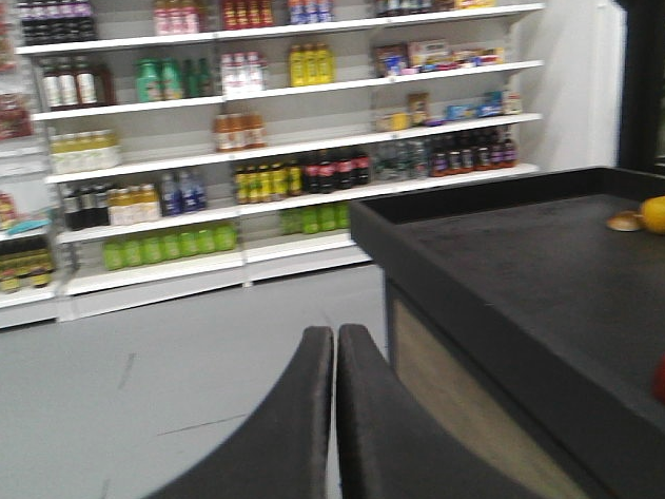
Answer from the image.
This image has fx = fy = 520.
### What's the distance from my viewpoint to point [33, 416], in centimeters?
182.9

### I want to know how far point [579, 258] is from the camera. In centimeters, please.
94.4

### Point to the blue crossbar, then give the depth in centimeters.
not in frame

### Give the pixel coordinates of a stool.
not in the image

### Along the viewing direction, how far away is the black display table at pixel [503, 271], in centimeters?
91.8

